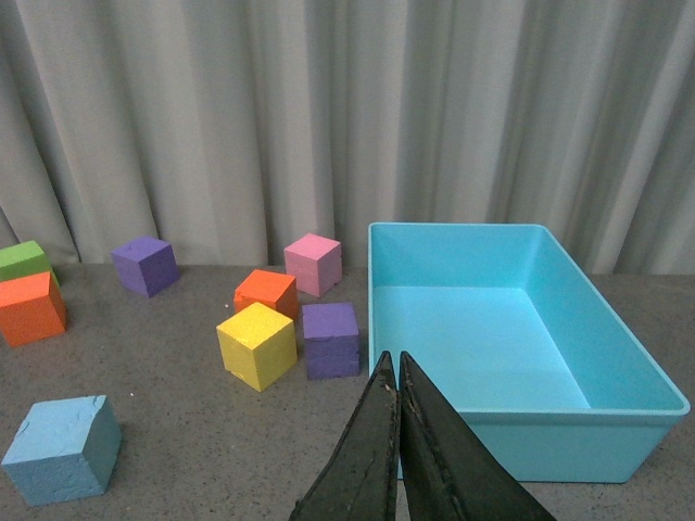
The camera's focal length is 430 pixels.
What depth does the camera see point (422, 58) at? Measure in mm. Tell me briefly.
Maybe 575 millimeters.
From where this photo was taken, how far away is point (342, 338)? Measure in mm. Answer in a sentence.
The depth is 453 millimeters.
How far is point (444, 309) from where the picture was taken? Measure in mm. Tell me briefly.
588 millimeters or so.
Work out how far point (211, 504) is from the camera's viewpoint. Measure in mm. Answer in a sentence.
Its depth is about 355 millimeters.
Is it point (475, 42) or point (238, 343) that's closer to the camera? Answer in a sentence.
That would be point (238, 343).
Tell me how far into the scene point (555, 352) sits, measured from the camera. Measure in mm. Tell me briefly.
512 millimeters from the camera.
How far off is point (422, 58) from point (475, 42)? Measure in mm. Answer in a sentence.
I'd say 70 millimeters.
